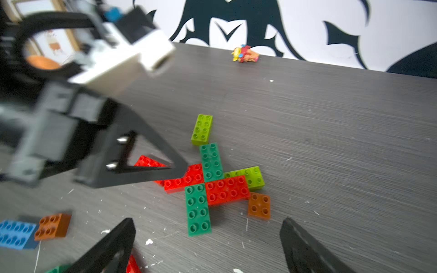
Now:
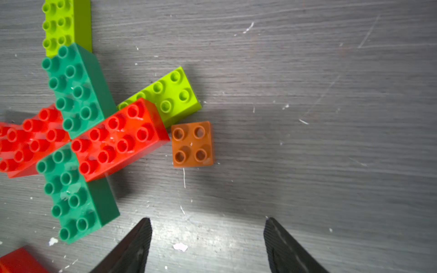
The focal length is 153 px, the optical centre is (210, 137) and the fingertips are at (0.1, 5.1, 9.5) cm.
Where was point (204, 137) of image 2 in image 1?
[268, 203]
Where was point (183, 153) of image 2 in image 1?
[256, 207]
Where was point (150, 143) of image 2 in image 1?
[247, 196]
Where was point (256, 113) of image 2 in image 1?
[291, 200]
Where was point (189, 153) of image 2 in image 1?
[259, 208]
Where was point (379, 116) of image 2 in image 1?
[356, 223]
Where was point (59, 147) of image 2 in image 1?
[197, 183]
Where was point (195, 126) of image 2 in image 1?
[264, 195]
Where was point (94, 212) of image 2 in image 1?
[209, 222]
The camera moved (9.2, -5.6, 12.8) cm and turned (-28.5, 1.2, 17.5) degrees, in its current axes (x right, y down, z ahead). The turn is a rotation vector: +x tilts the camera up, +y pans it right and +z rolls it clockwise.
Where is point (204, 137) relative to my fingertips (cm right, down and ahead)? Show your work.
Same point in image 1: (268, 203)
Lens distortion: small
Without the rotation = (268, 203) rotated by (28.5, -1.2, -17.5) degrees = (266, 106)
Shift in x = 266 - 204 = 62 px
Pixels from centre = 266 - 210 = 56 px
Depth = (focal length * move right - pixels from centre * move ahead) / shift = (153 * 9.2 - 56 * 12.8) / 62 = (1407.6 - 716.8) / 62 = 690.8 / 62 = 11.1 cm
Right of the camera = (x - centre x) * depth / focal length = (204 - 210) * 11.1 / 153 = -0.4 cm
Down from the camera = (y - centre y) * depth / focal length = (137 - 137) * 11.1 / 153 = 0.0 cm
Offset = (right, down, depth) - fingertips = (-0.4, 0.0, 11.1) - (0.1, 5.1, 9.5) = (-0.5, -5.1, 1.6) cm
Between the fingers? no
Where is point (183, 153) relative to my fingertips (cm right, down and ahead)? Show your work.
Same point in image 1: (256, 207)
Lens distortion: small
Without the rotation = (256, 207) rotated by (28.5, -1.2, -17.5) degrees = (256, 112)
Shift in x = 256 - 183 = 73 px
Pixels from centre = 256 - 210 = 46 px
Depth = (focal length * move right - pixels from centre * move ahead) / shift = (153 * 9.2 - 46 * 12.8) / 73 = (1407.6 - 588.8) / 73 = 818.8 / 73 = 11.2 cm
Right of the camera = (x - centre x) * depth / focal length = (183 - 210) * 11.2 / 153 = -2.0 cm
Down from the camera = (y - centre y) * depth / focal length = (153 - 137) * 11.2 / 153 = 1.2 cm
Offset = (right, down, depth) - fingertips = (-2.0, 1.2, 11.2) - (0.1, 5.1, 9.5) = (-2.1, -3.9, 1.7) cm
Between the fingers? no
